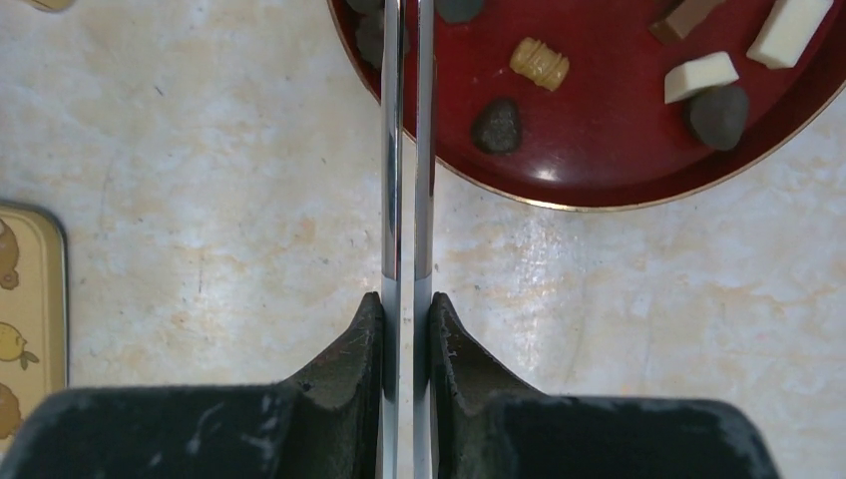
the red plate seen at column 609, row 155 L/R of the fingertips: right
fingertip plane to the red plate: 0.126 metres
